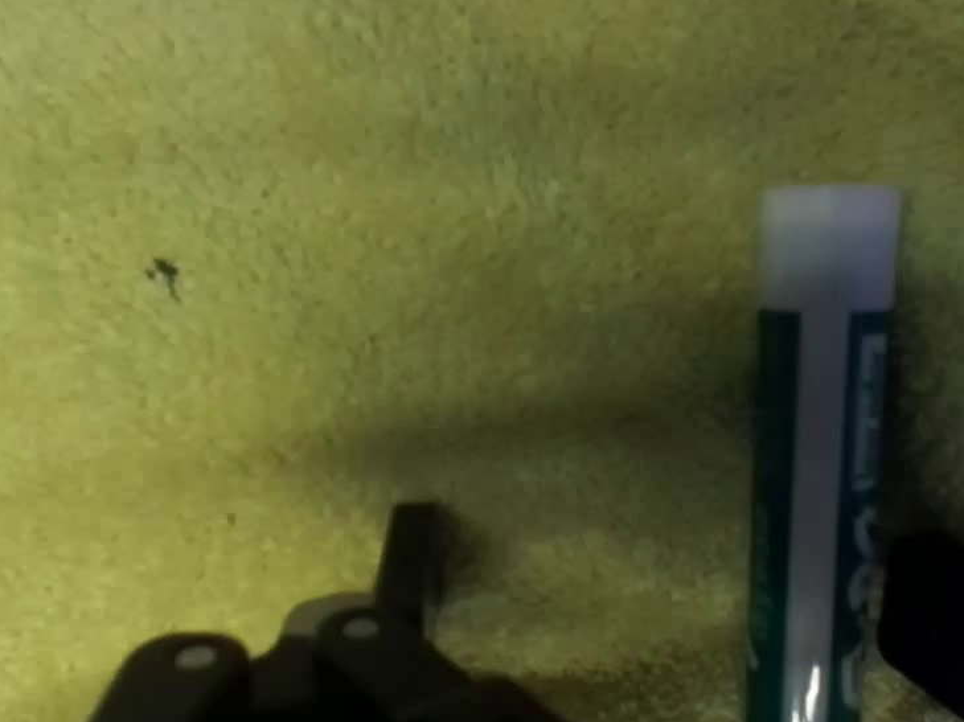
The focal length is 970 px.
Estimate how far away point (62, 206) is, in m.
0.160
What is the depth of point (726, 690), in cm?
15.4
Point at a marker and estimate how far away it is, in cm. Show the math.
Pixel: (831, 224)
Opposite edges: (754, 469), (878, 477)
Size in the image = √((878 − 754)² + (477 − 469)²) = 124 px
Actual size ≈ 1.7 cm
Distance = focal length × actual size ÷ size in the image = 970 × 1.7 ÷ 124 = 13.3 cm
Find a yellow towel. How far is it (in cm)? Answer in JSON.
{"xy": [237, 250], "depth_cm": 15.5}
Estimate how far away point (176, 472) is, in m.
0.166
